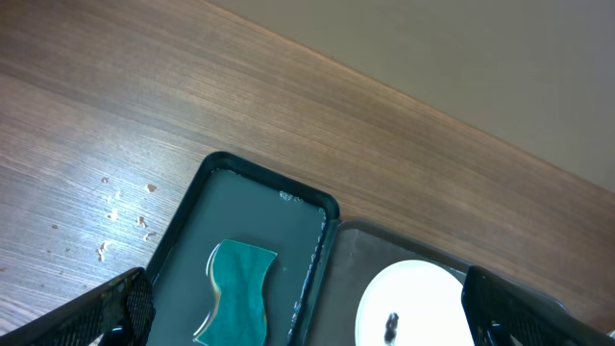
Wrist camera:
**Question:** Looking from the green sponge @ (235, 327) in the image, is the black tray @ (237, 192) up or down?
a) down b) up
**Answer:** b

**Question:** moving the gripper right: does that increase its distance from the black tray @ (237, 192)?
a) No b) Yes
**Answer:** b

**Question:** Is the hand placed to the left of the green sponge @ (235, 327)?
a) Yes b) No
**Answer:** b

